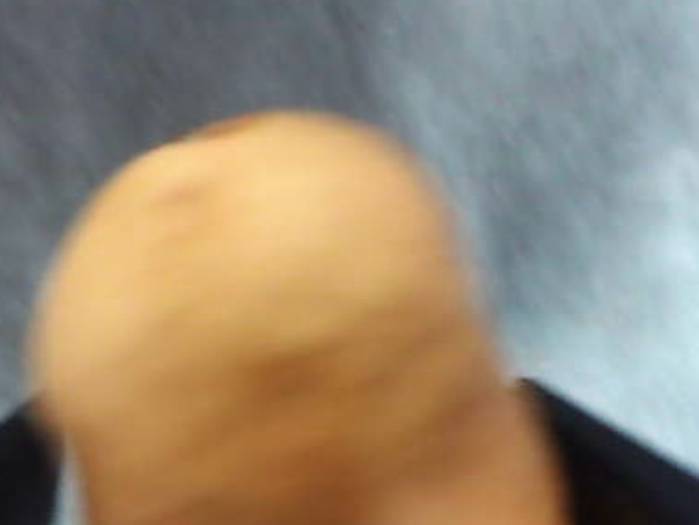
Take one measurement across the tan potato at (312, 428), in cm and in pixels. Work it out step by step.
Real size: about 4.9 cm
Edges: (88, 512), (497, 359)
Apparent size = sqrt((497 - 88)^2 + (512 - 359)^2) = 437 px
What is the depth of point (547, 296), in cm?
14.4
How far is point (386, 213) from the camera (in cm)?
9.4
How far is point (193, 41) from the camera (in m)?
0.13
